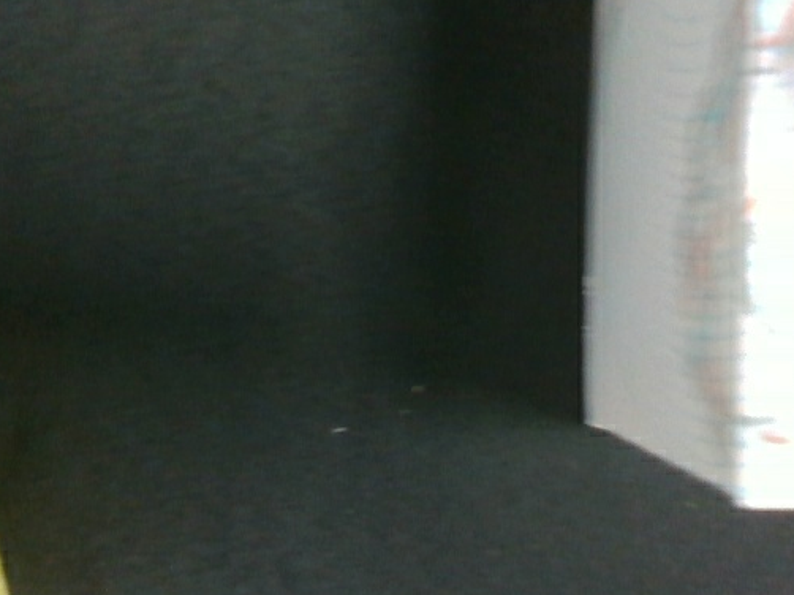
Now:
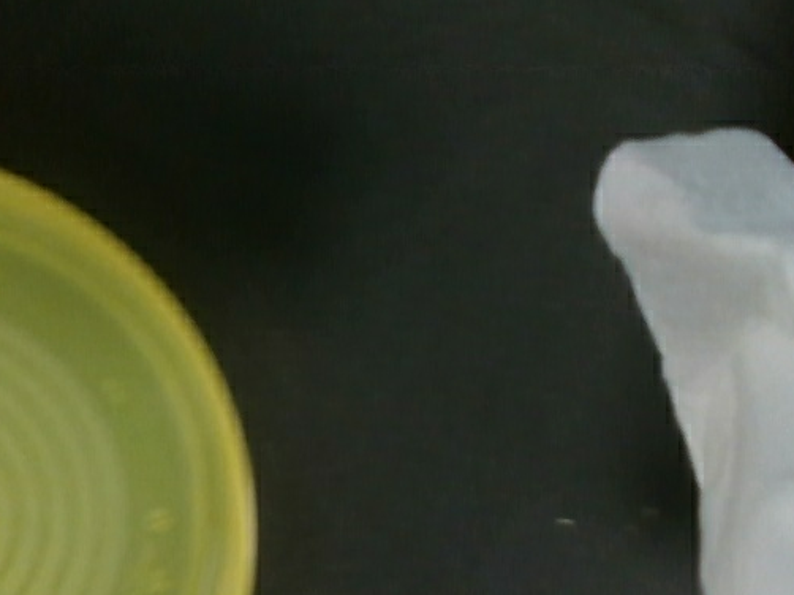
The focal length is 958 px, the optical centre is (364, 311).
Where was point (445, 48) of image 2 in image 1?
out of view
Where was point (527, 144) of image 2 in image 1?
[171, 65]
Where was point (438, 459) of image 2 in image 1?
[196, 412]
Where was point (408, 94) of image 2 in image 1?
[34, 56]
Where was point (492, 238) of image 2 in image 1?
[170, 171]
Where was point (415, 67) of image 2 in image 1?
[31, 27]
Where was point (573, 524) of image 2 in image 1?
[348, 429]
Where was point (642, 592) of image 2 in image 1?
[444, 471]
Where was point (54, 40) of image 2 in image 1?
out of view
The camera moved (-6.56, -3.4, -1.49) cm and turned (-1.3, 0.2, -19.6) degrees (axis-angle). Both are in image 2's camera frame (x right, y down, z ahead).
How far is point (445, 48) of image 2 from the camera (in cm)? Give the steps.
Same point in image 1: out of view, so can't triangulate
Depth by eye ≈ 24.6 cm
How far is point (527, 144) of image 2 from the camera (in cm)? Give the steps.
Same point in image 1: (171, 65)
Lens distortion: small
Corrected for the turn = (171, 65) rotated by (1.3, -0.2, 19.6) degrees = (264, -10)
Parallax in x = 264 − 527 = -263 px
Pixels from centre = 264 − 364 = -100 px
Depth = (focal length × move right − pixels from centre × move ahead) ÷ parallax = (958 × (-6.56) − (-100) × (-1.49)) ÷ (-263) = (-6284.48 − 149) ÷ (-263) = -6433.48 ÷ (-263) = 24.5 cm
